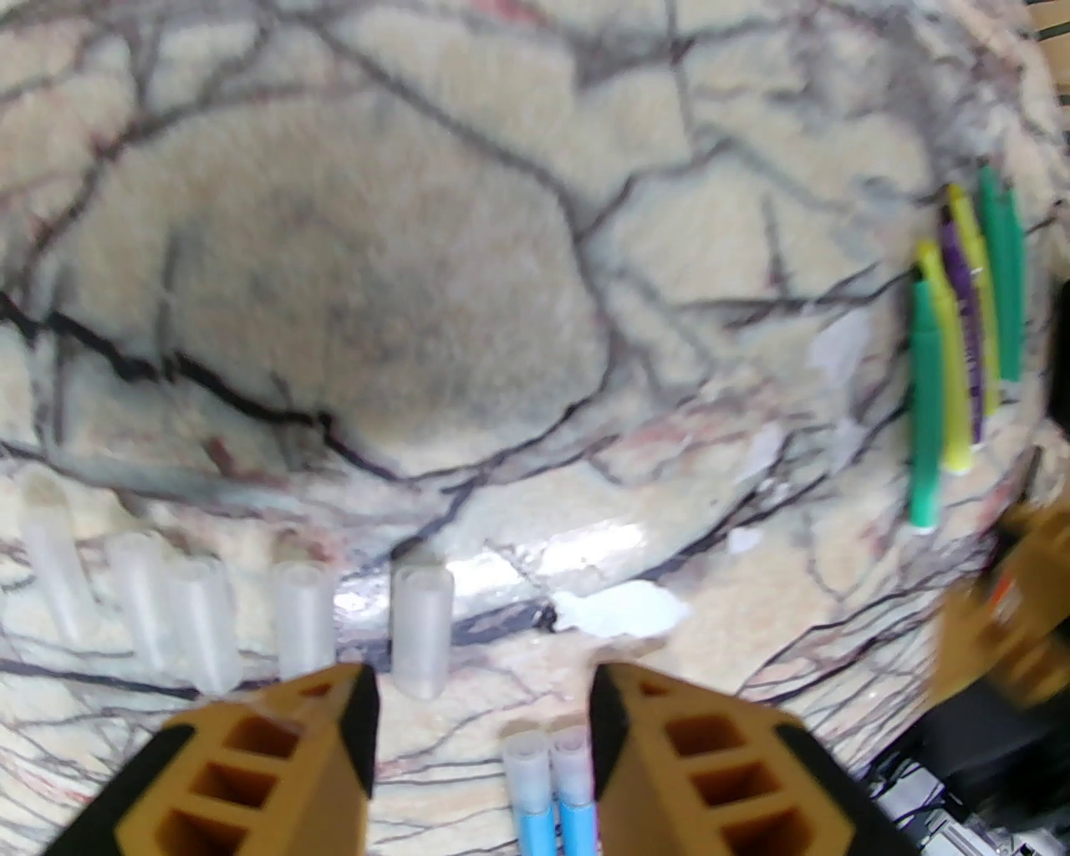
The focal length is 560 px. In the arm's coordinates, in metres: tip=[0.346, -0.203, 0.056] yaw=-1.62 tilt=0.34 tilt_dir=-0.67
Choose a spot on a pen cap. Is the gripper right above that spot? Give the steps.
Pen cap: at (525, 753)
Where the gripper would land: (416, 555)
Error right in the picture ≈ 0.032 m
Error up in the picture ≈ -0.080 m
Picture right, in the arm's axes = (cos(yaw), sin(yaw)) = (cos(-1.62), sin(-1.62)) = (-0.049, -0.999)
Picture up, in the arm's axes = (-sin(yaw), cos(yaw)) = (0.999, -0.049)
Move = error right × picture right + error up × picture up = 0.032 × (-0.049, -0.999) + (-0.080) × (0.999, -0.049) = (-0.081, -0.028) m
New position = tip + move = (0.346, -0.203) + (-0.081, -0.028) = (0.265, -0.231) m
Distance to move = √((-0.081)² + (-0.028)²) = 0.086 m
Lined up (within 0.02 m)? 0.086 ≥ 0.02, so no
